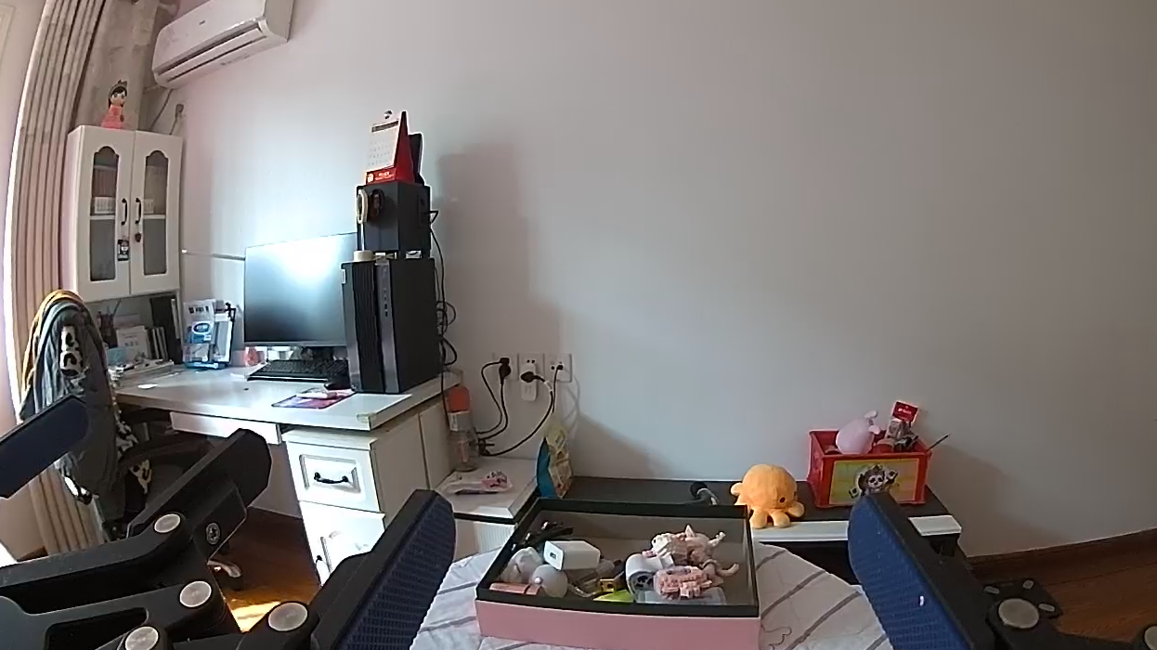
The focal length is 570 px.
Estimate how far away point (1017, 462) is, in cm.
162.3
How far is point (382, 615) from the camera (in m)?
0.081
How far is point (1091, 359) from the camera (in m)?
1.547
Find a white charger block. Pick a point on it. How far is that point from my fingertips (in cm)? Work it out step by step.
Where the fingertips would meet: pixel (652, 506), depth ~ 12.9 cm
White charger block: pixel (567, 556), depth ~ 57.9 cm
Ahead = object depth - fingertip depth = 57.9 - 12.9 = 45.0 cm
Right of the fingertips ~ -8.6 cm
Down from the fingertips ~ 18.5 cm
Total distance = sqrt(ahead**2 + right**2 + down**2) = sqrt(45.0**2 + (-8.6)**2 + 18.5**2) = 49.4 cm
